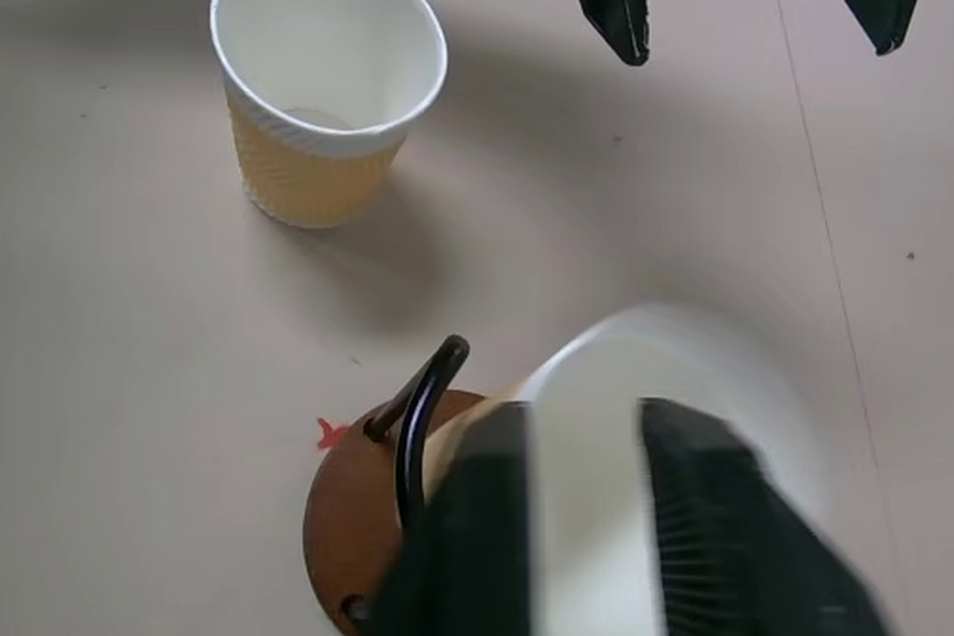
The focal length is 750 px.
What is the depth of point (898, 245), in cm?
45.4
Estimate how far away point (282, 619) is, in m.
0.266
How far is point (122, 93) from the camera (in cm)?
29.2
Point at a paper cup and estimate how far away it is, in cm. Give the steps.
Pixel: (328, 42)
Endpoints: (227, 100), (446, 53)
Size in pixels = sqrt((446 - 227)^2 + (100 - 53)^2) = 224 px
Physical size: about 7.5 cm
Distance from the camera = focal length * physical size / size in pixels = 750 * 7.5 / 224 = 25.1 cm
